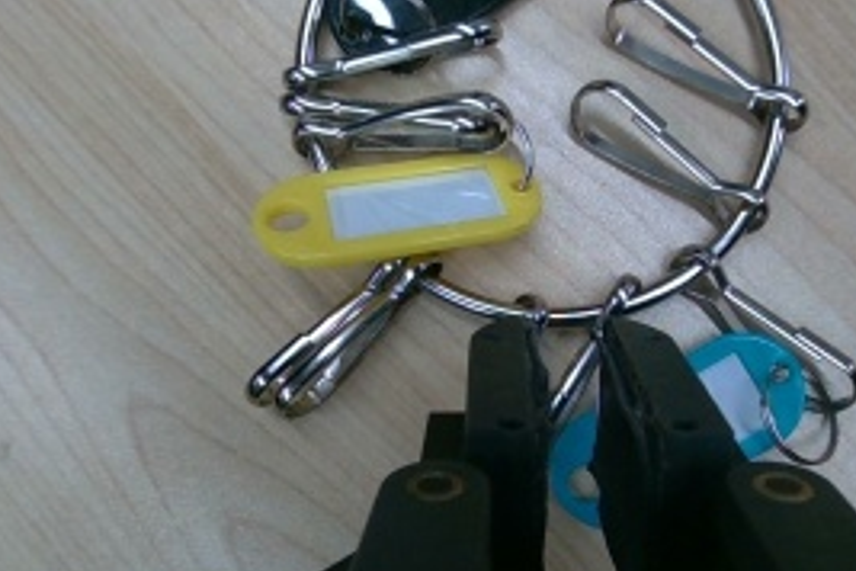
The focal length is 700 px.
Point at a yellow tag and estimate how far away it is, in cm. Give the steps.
Location: (437, 203)
Endpoints: (254, 229), (537, 190)
Span in the image = sqrt((537 - 254)**2 + (229 - 190)**2) = 286 px
Actual span ~ 4.7 cm
Distance from the camera = focal length * actual span / span in the image = 700 * 4.7 / 286 = 11.5 cm
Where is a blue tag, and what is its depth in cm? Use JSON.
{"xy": [745, 367], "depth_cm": 12.1}
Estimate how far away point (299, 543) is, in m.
0.127
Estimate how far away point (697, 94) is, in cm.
12.5
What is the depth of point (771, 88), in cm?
12.3
